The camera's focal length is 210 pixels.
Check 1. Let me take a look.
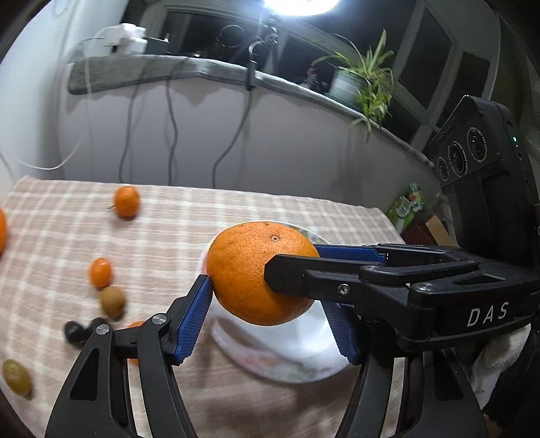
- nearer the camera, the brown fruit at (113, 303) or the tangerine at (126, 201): the brown fruit
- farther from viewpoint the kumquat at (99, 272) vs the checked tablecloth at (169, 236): the checked tablecloth
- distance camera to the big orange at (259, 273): 10.2 cm
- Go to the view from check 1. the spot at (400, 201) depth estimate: 75.6 cm
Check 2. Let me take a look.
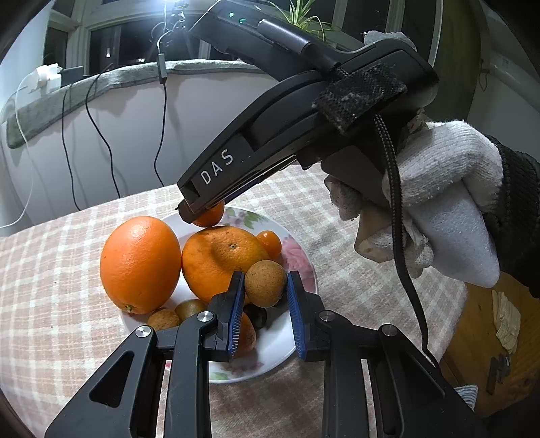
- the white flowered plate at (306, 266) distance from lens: 18.9 cm
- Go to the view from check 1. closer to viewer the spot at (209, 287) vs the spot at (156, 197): the spot at (209, 287)
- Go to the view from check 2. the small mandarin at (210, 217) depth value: 16.6 cm
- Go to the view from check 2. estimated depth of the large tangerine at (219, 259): 14.3 cm
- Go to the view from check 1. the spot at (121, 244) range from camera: 18.7 cm
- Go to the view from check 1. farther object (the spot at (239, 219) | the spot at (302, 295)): the spot at (239, 219)
